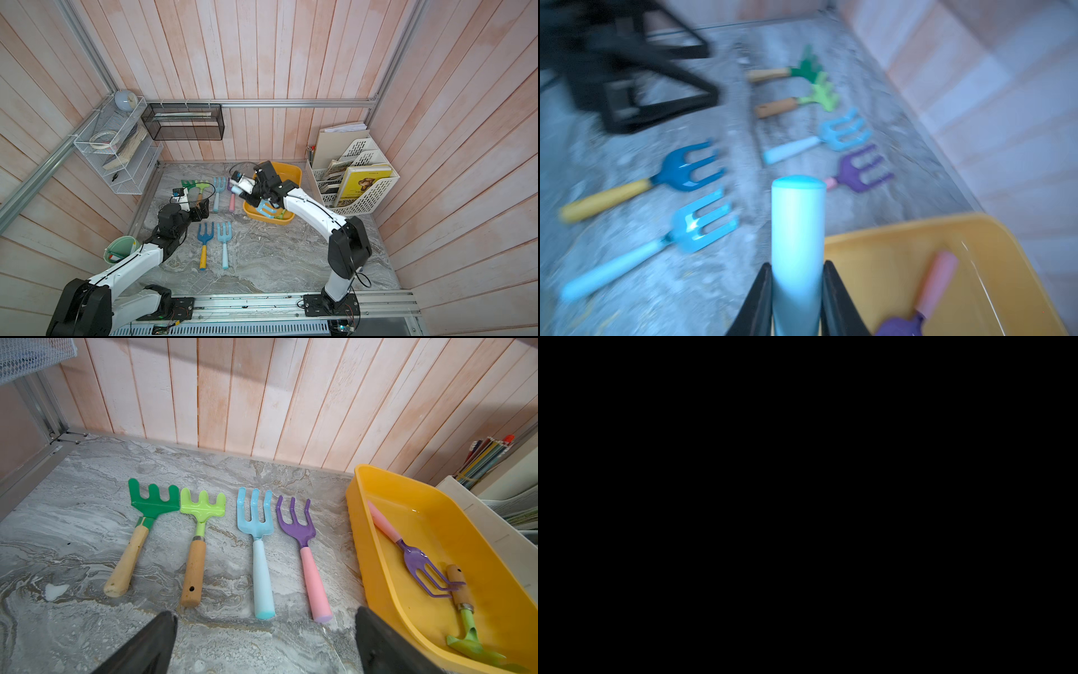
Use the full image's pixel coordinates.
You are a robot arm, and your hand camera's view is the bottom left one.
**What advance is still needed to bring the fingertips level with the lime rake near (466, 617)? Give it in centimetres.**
12.8

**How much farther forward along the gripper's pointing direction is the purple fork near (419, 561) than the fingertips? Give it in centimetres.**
20.5

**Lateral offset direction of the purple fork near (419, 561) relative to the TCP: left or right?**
right

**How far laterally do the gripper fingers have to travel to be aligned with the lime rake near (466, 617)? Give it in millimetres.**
316 right

